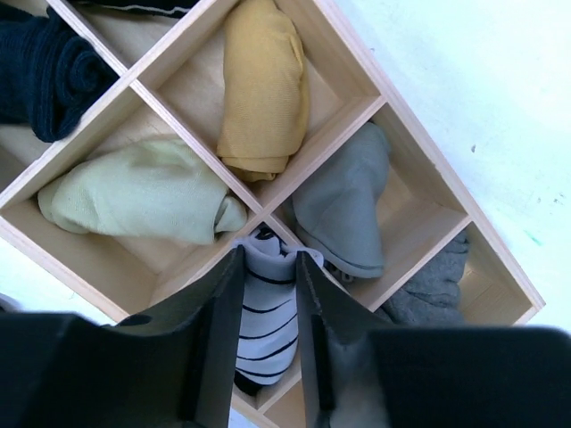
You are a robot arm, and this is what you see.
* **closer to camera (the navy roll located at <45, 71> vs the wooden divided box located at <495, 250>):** The navy roll.
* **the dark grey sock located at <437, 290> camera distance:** 0.200 metres.
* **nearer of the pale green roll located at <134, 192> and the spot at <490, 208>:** The pale green roll located at <134, 192>.
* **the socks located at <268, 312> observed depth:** 0.153 metres.
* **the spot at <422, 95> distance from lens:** 0.209 metres.
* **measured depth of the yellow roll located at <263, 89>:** 0.156 metres.
